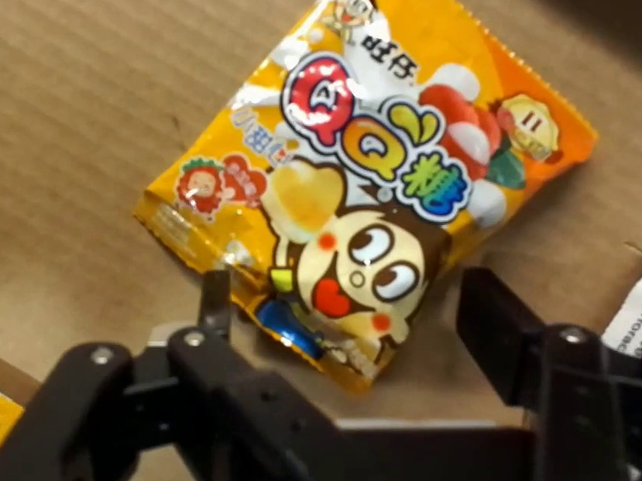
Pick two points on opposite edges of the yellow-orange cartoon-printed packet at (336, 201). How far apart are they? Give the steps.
Actual size ≈ 10.9 cm
Edges: (241, 305), (490, 36)
Size in the image = √((490 - 241)² + (305 - 36)²) = 367 px
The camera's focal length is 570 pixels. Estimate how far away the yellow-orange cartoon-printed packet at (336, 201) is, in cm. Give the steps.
Depth = focal length × actual size / size in the image = 570 × 10.9 / 367 = 16.9 cm
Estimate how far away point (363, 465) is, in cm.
7.6
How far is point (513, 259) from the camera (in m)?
0.182
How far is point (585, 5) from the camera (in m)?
0.176
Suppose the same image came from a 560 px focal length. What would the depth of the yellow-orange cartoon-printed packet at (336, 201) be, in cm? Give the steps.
Depth = focal length × actual size / size in the image = 560 × 10.9 / 367 = 16.6 cm
